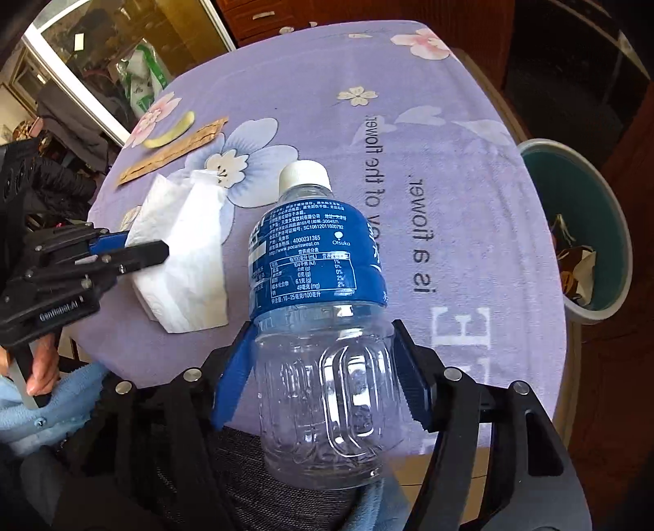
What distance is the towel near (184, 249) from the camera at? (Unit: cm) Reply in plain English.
About 15.6 cm.

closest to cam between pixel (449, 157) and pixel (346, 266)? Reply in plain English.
That would be pixel (346, 266).

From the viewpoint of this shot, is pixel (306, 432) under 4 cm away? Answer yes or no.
No

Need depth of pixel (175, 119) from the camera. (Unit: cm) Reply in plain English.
Depth: 29.9 cm.

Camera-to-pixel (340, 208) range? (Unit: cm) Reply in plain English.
I'd estimate 10.9 cm.

